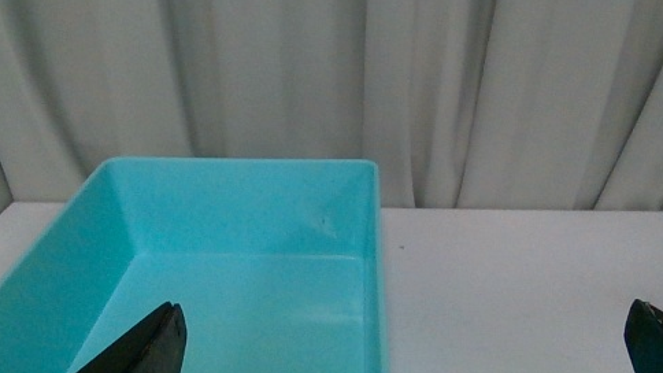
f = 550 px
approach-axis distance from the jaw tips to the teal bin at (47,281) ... 9 inches
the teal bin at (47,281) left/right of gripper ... left
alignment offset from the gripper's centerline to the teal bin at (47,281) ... left 9 inches; down 7 inches
